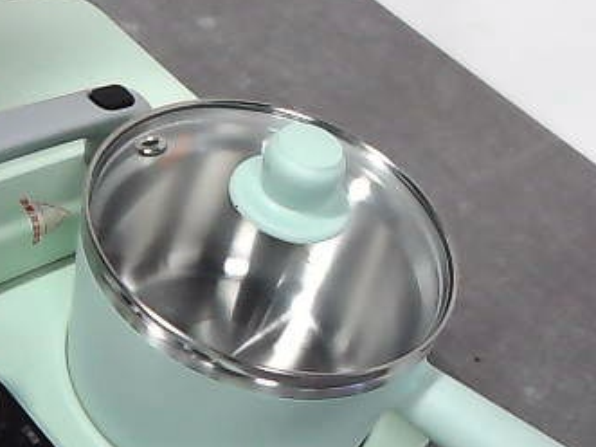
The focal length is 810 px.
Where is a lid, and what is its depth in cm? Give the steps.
Position in the image: (242, 195)
Opposite edges: (87, 196), (451, 300)
Apparent span = sqrt((451 - 87)**2 + (300 - 196)**2) = 379 px
Real span ~ 15.3 cm
Distance from the camera = focal length * real span / apparent span = 810 * 15.3 / 379 = 32.7 cm
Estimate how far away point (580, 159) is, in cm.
73.2
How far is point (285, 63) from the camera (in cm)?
69.9
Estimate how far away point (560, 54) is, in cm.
72.1
